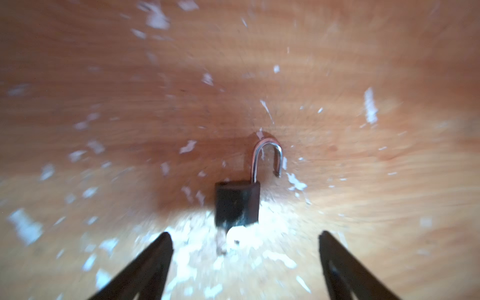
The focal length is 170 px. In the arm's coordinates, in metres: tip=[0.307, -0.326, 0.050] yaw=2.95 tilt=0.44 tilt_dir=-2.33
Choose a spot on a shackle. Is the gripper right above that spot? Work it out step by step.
Shackle: at (265, 141)
Going straight down, the gripper lands at: (234, 220)
Offset right in the image ≈ 0.027 m
Offset up in the image ≈ 0.050 m
Image right, in the arm's axes = (cos(yaw), sin(yaw)) = (cos(2.95), sin(2.95)) = (-0.982, 0.190)
Image up, in the arm's axes = (-sin(yaw), cos(yaw)) = (-0.190, -0.982)
Move = offset right × image right + offset up × image up = 0.027 × (-0.982, 0.190) + 0.050 × (-0.190, -0.982) = (-0.036, -0.044) m
New position = tip + move = (0.307, -0.326) + (-0.036, -0.044) = (0.271, -0.370) m
Distance to move = √((-0.036)² + (-0.044)²) = 0.057 m
Lined up (within 0.02 m)? 0.057 ≥ 0.02, so no
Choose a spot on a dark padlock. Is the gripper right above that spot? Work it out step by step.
Dark padlock: at (237, 195)
Going straight down, the gripper lands at: (234, 220)
Offset right in the image ≈ 0.002 m
Offset up in the image ≈ 0.017 m
Image right, in the arm's axes = (cos(yaw), sin(yaw)) = (cos(2.95), sin(2.95)) = (-0.982, 0.190)
Image up, in the arm's axes = (-sin(yaw), cos(yaw)) = (-0.190, -0.982)
Move = offset right × image right + offset up × image up = 0.002 × (-0.982, 0.190) + 0.017 × (-0.190, -0.982) = (-0.005, -0.016) m
New position = tip + move = (0.307, -0.326) + (-0.005, -0.016) = (0.302, -0.342) m
Distance to move = √((-0.005)² + (-0.016)²) = 0.017 m
Lined up (within 0.02 m)? 0.017 < 0.02, so yes
